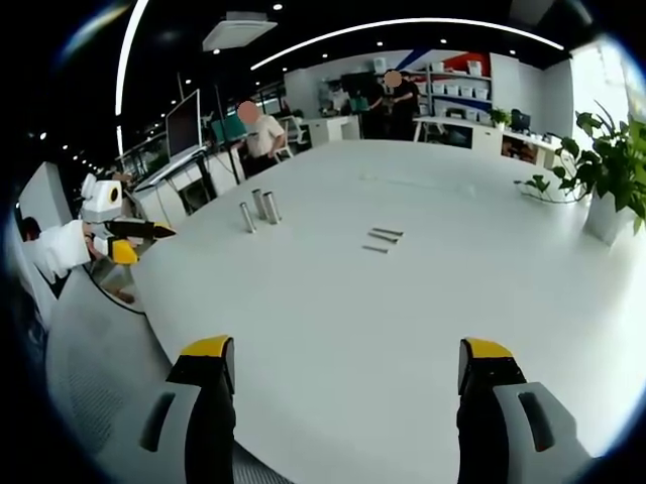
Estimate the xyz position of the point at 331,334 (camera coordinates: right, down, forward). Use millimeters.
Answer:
(-3, 91, 212)

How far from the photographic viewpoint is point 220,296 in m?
0.274

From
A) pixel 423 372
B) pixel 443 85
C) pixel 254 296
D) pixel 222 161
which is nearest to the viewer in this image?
pixel 423 372

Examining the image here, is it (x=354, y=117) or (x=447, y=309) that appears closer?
(x=447, y=309)

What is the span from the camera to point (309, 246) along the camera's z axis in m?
0.341

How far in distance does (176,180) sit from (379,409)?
2.199 m

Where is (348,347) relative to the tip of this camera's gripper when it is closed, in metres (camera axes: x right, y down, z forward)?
(0.010, 0.038, 0.072)

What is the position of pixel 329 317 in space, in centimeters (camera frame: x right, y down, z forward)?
(-0.6, 7.8, 23.0)

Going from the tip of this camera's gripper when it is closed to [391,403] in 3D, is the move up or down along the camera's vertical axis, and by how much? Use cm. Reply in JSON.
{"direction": "down", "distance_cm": 7.3}

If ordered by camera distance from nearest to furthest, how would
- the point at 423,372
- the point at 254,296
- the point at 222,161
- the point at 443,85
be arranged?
the point at 423,372 < the point at 254,296 < the point at 222,161 < the point at 443,85

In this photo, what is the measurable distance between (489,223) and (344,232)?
0.274 m

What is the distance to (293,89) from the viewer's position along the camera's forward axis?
4.405 meters

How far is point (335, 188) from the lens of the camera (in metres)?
0.527

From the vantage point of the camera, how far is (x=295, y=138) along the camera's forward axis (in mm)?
3351

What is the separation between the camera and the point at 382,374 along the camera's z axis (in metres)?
0.168

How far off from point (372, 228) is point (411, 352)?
22.1 cm

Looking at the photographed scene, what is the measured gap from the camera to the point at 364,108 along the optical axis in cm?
337.6

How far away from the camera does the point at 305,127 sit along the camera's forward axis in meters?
3.310

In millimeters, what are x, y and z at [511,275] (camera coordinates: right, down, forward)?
(245, 40, 223)

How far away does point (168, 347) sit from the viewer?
7.99 inches

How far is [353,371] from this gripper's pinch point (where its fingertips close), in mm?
75

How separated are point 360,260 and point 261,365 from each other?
0.188 metres

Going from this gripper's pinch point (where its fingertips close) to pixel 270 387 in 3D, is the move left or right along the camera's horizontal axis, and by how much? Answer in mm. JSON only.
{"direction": "left", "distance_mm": 66}

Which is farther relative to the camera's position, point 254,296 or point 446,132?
point 446,132

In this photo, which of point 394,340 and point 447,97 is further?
point 447,97

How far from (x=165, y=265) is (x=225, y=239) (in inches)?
6.38

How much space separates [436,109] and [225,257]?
5.249m
